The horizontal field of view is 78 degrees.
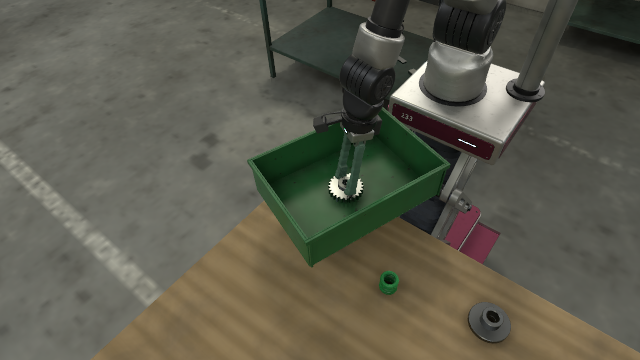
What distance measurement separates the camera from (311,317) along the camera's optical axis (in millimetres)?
814

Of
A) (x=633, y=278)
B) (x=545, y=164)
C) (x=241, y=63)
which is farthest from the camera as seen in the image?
(x=241, y=63)

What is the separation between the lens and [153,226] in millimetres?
2020

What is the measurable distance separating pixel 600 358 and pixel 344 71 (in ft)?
2.340

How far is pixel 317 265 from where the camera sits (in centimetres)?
89.2

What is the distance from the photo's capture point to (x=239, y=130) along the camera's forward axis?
2.481m

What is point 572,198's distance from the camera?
204.6 cm

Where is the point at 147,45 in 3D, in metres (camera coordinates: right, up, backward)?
(-1.389, 1.083, -3.196)

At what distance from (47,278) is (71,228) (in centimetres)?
27.9

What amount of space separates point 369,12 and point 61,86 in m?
2.485

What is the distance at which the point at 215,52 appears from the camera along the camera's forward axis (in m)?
3.092

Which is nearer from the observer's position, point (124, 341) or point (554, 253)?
point (124, 341)

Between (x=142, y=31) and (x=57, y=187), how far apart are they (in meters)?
1.720

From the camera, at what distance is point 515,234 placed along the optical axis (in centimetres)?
191.6

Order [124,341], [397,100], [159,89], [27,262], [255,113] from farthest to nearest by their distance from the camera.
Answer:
[159,89]
[255,113]
[27,262]
[397,100]
[124,341]

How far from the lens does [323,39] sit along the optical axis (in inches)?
105.69

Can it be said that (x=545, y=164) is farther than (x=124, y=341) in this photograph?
Yes

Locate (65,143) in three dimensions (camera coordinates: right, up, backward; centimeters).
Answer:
(-157.5, 22.6, -245.7)

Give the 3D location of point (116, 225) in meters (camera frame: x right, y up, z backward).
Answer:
(-1.042, -0.233, -2.032)

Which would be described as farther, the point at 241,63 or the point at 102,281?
the point at 241,63

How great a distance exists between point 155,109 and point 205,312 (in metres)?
2.146

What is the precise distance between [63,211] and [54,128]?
757 millimetres

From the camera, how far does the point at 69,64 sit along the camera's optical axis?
10.006 ft
